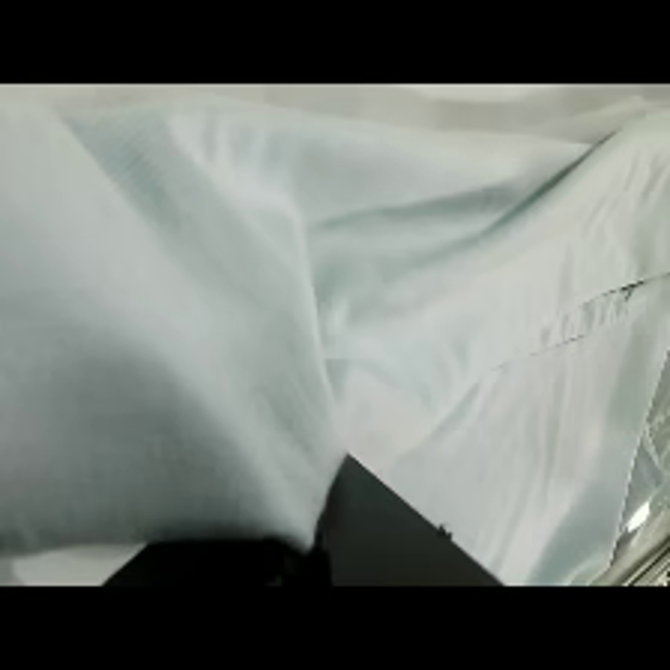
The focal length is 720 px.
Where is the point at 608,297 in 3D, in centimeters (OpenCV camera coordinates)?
(16.7, -2.8, 40.4)

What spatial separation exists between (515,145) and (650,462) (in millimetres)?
380

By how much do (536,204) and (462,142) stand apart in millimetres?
70

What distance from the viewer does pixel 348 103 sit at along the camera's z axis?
0.740ft

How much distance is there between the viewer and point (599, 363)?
430 millimetres

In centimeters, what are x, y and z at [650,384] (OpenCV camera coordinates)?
(23.8, 2.6, 50.6)

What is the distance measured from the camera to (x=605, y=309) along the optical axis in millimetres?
407

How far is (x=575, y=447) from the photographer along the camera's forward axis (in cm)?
45.6

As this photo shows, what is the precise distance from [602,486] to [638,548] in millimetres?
168

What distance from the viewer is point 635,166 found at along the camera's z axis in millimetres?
369

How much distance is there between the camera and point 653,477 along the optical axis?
594 millimetres

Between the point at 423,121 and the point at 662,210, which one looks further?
the point at 662,210

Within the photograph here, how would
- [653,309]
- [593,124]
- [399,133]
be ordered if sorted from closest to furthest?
[399,133]
[593,124]
[653,309]

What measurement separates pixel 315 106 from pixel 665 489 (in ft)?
1.806

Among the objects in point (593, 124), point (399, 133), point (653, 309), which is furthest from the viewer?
point (653, 309)

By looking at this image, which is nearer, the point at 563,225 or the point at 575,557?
the point at 563,225

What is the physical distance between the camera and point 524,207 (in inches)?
12.39

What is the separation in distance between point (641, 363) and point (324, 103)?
348 mm

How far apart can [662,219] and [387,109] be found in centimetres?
25.2

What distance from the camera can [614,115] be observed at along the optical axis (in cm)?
33.9

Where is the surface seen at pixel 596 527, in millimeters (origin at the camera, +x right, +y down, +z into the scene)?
(215, 137, 542)

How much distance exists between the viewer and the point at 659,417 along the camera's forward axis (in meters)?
0.545

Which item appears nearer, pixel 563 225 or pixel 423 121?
pixel 423 121
